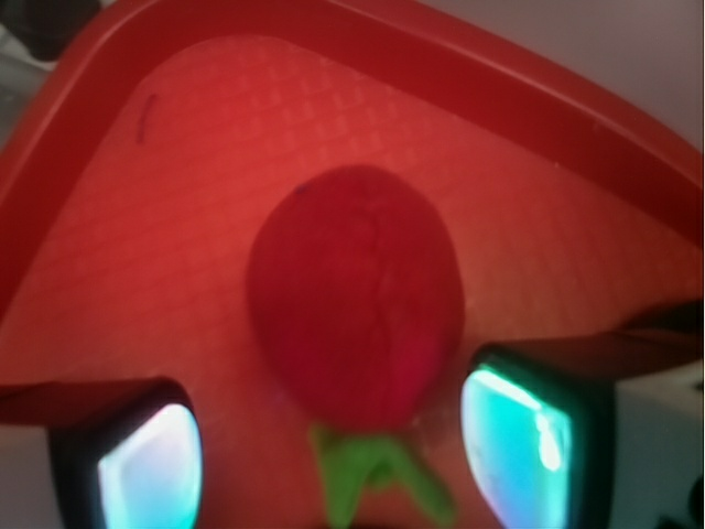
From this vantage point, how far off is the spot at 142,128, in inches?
5in or so.
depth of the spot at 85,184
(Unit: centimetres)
It's roughly 13cm from the lens.
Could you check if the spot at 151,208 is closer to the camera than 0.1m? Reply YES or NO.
NO.
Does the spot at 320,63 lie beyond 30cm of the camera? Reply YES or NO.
NO.
